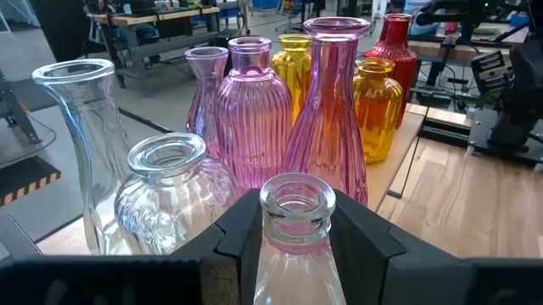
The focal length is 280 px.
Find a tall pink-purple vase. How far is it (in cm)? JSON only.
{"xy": [253, 97], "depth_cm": 18.6}
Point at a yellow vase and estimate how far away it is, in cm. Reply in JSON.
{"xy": [377, 90], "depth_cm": 24.4}
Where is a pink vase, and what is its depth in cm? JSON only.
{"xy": [206, 58], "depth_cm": 22.7}
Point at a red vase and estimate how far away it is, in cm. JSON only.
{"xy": [391, 49], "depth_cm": 29.8}
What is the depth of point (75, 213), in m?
1.626
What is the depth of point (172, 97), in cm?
330.5
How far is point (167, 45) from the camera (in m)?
3.318
